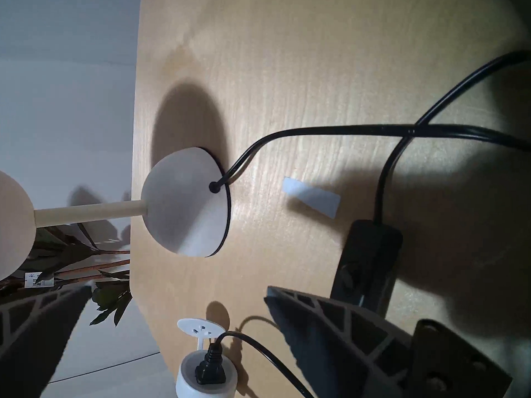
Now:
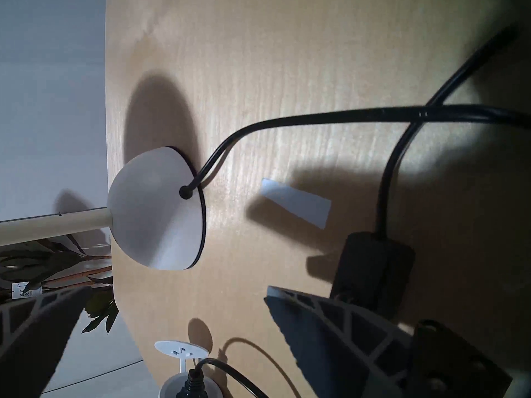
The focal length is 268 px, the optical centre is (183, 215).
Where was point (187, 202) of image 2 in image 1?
[215, 196]
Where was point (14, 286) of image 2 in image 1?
[27, 275]
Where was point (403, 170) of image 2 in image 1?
[396, 172]
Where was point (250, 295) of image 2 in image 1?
[267, 279]
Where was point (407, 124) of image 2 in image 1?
[400, 138]
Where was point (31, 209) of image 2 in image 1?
[47, 202]
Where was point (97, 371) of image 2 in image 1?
[101, 364]
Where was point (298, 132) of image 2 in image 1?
[316, 140]
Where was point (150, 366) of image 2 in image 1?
[165, 350]
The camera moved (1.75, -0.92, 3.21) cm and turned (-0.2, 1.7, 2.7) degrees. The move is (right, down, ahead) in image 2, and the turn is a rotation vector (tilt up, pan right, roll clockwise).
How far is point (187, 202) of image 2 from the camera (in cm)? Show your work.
Same point in image 1: (215, 196)
Lens distortion: small
Corrected for the turn = (215, 196) rotated by (0.2, -1.7, -2.7) degrees = (206, 194)
Parallax in x = 206 - 187 = 19 px
Pixels from centre = 206 - 183 = 23 px
Depth = (focal length * move right - pixels from centre * move ahead) / parallax = (268 * 1.75 - 23 * 3.21) / 19 = (469 - 73.83) / 19 = 395.17 / 19 = 20.8 cm
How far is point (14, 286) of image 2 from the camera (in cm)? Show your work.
Same point in image 1: (27, 275)
Lens distortion: too large to triangulate
Depth by eye ≈ 113.7 cm
